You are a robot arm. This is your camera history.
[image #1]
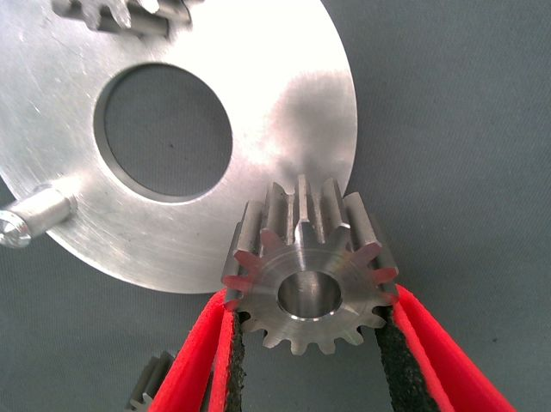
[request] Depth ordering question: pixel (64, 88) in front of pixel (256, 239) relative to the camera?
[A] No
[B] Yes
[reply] A
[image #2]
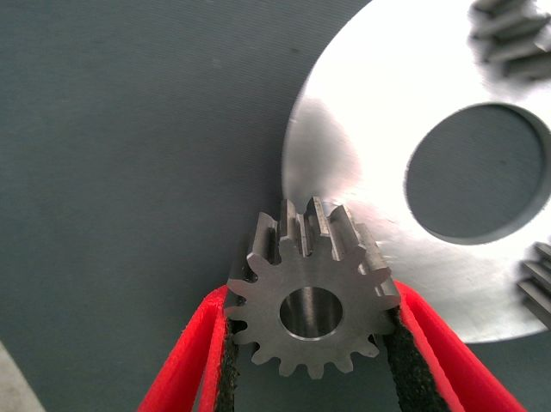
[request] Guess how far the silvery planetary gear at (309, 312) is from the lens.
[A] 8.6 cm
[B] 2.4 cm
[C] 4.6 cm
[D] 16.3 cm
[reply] A
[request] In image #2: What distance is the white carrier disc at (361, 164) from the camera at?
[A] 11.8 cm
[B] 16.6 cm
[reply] A
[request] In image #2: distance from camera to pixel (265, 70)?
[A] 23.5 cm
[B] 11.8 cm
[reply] B
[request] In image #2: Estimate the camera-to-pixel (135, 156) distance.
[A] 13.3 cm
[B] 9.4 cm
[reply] A
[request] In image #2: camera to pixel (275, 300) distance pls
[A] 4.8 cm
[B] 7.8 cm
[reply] B
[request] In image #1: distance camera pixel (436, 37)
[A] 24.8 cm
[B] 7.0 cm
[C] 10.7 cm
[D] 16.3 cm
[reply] C
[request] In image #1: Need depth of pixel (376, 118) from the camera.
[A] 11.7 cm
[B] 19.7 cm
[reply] A
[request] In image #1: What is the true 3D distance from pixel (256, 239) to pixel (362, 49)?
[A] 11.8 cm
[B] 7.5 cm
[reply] B
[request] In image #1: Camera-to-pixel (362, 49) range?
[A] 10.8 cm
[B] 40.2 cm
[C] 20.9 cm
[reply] A
